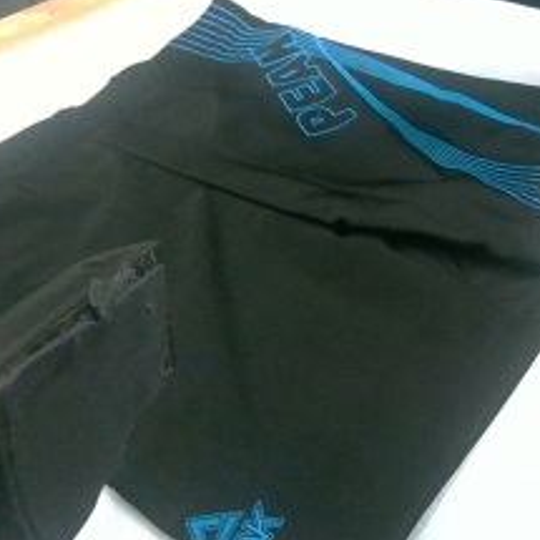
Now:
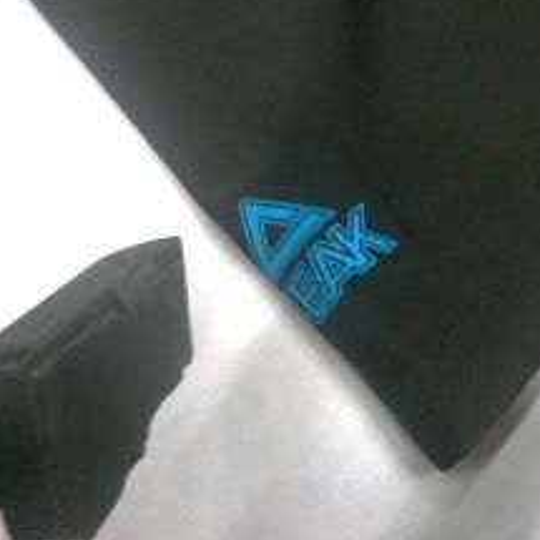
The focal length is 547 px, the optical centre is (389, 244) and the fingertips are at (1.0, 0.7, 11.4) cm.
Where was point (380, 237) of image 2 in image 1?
[274, 518]
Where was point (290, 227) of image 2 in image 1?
[219, 529]
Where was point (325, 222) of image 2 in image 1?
[239, 520]
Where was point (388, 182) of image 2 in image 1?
[273, 480]
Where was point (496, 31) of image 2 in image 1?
[323, 357]
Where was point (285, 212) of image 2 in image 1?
[214, 519]
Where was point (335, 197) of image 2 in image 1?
[243, 501]
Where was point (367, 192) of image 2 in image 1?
[262, 491]
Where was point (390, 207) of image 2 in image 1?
[277, 496]
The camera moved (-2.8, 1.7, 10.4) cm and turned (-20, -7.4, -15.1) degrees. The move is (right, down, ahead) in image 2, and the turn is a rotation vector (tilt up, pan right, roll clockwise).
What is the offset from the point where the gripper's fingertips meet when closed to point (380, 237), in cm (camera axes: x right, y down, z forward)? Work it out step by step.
Match in image 1: (274, 518)
Lens distortion: small
Without the rotation = (274, 518) rotated by (20, 7.4, 15.1) degrees = (317, 281)
Shift in x = 317 - 380 = -63 px
Pixels from centre = 317 - 389 = -72 px
Depth = (focal length × move right - pixels from centre × move ahead) / shift = (547 × (-2.8) - (-72) × 10.4) / (-63) = (-1531.6 - (-748.8)) / (-63) = -782.8 / (-63) = 12.4 cm
Right of the camera = (x - centre x) × depth / focal length = (380 - 389) × 12.4 / 547 = -0.2 cm
Down from the camera = (y - centre y) × depth / focal length = (237 - 244) × 12.4 / 547 = -0.2 cm
Offset = (right, down, depth) - fingertips = (-0.2, -0.2, 12.4) - (1.0, 0.7, 11.4) = (-1.2, -0.9, 1.0) cm
Would closing now pinch that exact spot? maybe
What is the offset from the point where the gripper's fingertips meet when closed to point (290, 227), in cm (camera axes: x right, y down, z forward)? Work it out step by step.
Match in image 1: (219, 529)
Lens distortion: small
Without the rotation = (219, 529) rotated by (20, 7.4, 15.1) degrees = (270, 275)
Shift in y = 275 - 227 = 48 px
Pixels from centre = 275 - 244 = 31 px
Depth = (focal length × move down - pixels from centre × move ahead) / shift = (547 × 1.7 - 31 × 10.4) / 48 = (929.9 - 322.4) / 48 = 607.5 / 48 = 12.7 cm
Right of the camera = (x - centre x) × depth / focal length = (290 - 389) × 12.7 / 547 = -2.3 cm
Down from the camera = (y - centre y) × depth / focal length = (227 - 244) × 12.7 / 547 = -0.4 cm
Offset = (right, down, depth) - fingertips = (-2.3, -0.4, 12.7) - (1.0, 0.7, 11.4) = (-3.3, -1.1, 1.3) cm
Would closing now pinch that exact spot? no
